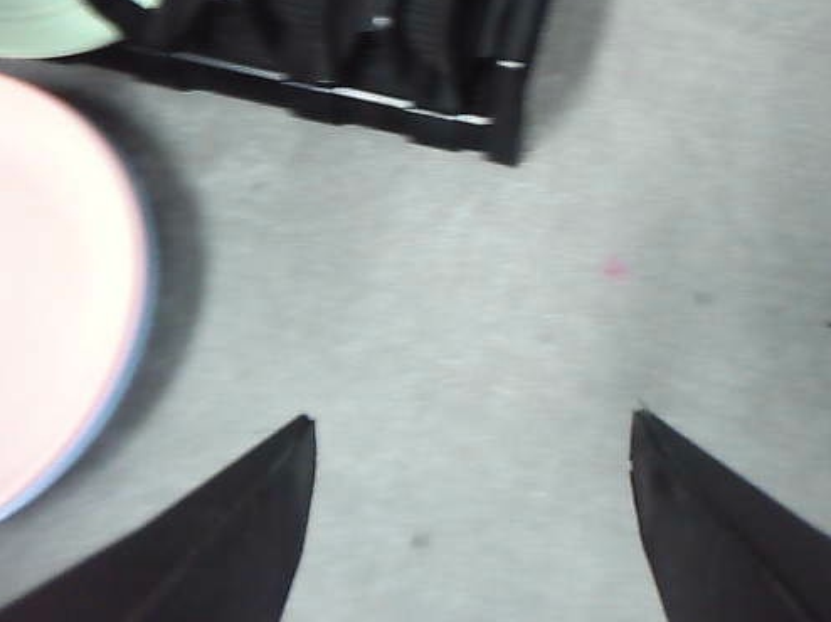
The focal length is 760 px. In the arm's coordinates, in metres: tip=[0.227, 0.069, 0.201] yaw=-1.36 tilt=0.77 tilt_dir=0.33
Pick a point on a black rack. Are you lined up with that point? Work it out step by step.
Black rack: at (345, 2)
Where the gripper would land if it went straight down: (519, 516)
Error right in the image ~ -0.071 m
Error up in the image ~ 0.210 m
Image right, in the arm's axes = (cos(yaw), sin(yaw)) = (cos(-1.36), sin(-1.36)) = (0.209, -0.978)
Image up, in the arm's axes = (-sin(yaw), cos(yaw)) = (0.978, 0.209)
Move = error right * image right + error up * image up = -0.071 * (0.209, -0.978) + 0.210 * (0.978, 0.209) = (0.191, 0.113) m
New position = tip + move = (0.227, 0.069) + (0.191, 0.113) = (0.418, 0.182) m
Distance to move = sqrt(0.191**2 + 0.113**2) = 0.222 m
Lined up (within 0.02 m)? 0.222 >= 0.02, so no
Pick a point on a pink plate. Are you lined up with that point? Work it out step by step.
Pink plate: at (36, 246)
Where the gripper would land if it went straight down: (519, 516)
Error right in the image ~ -0.203 m
Error up in the image ~ 0.107 m
Image right, in the arm's axes = (cos(yaw), sin(yaw)) = (cos(-1.36), sin(-1.36)) = (0.209, -0.978)
Image up, in the arm's axes = (-sin(yaw), cos(yaw)) = (0.978, 0.209)
Move = error right * image right + error up * image up = -0.203 * (0.209, -0.978) + 0.107 * (0.978, 0.209) = (0.062, 0.221) m
New position = tip + move = (0.227, 0.069) + (0.062, 0.221) = (0.289, 0.290) m
Distance to move = sqrt(0.062**2 + 0.221**2) = 0.230 m
Lined up (within 0.02 m)? 0.230 >= 0.02, so no
